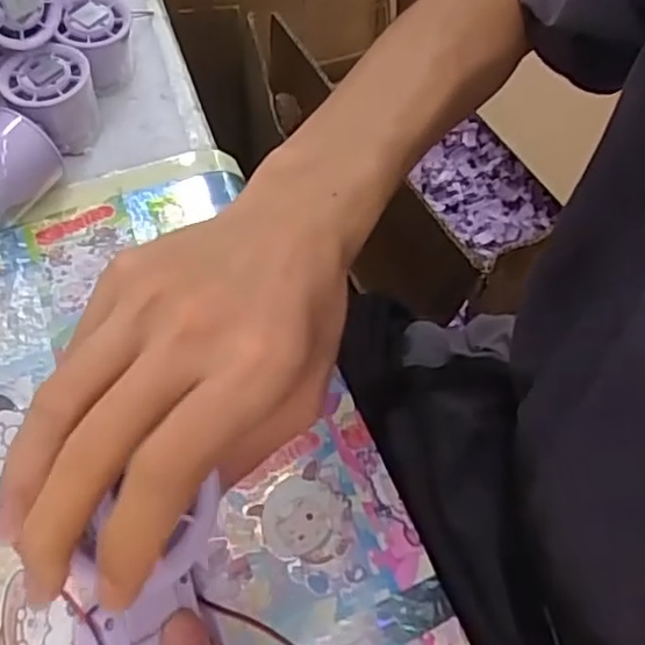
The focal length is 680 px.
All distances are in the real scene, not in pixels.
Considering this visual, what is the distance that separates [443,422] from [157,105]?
12.10 inches

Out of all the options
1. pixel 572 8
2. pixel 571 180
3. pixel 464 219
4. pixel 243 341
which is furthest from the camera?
pixel 464 219

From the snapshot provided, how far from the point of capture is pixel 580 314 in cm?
37.9

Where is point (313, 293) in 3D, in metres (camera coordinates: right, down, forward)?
(-0.004, -0.012, 0.246)

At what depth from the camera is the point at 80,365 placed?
21.3cm

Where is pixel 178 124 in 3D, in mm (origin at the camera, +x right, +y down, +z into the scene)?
(-105, -144, 473)

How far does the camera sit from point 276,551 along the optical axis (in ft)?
1.213

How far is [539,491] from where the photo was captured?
0.420 meters

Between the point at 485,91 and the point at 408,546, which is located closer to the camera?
the point at 485,91

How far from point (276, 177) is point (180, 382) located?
100 mm

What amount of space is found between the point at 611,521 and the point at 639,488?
0.025 m

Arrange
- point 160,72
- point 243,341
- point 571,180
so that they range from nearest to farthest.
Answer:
point 243,341
point 160,72
point 571,180

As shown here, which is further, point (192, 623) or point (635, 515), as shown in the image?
point (635, 515)

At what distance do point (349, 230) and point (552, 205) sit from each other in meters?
0.785

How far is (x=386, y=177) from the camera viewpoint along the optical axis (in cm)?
27.7

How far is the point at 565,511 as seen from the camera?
0.397 metres

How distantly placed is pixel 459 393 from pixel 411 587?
0.170 meters

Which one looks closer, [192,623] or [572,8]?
[192,623]

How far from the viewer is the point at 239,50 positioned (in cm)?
81.7

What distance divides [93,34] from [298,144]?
243 millimetres

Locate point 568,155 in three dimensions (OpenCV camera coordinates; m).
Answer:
(0.301, -0.211, 0.855)

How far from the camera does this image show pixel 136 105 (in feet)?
1.562

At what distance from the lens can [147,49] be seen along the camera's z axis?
49.3 centimetres
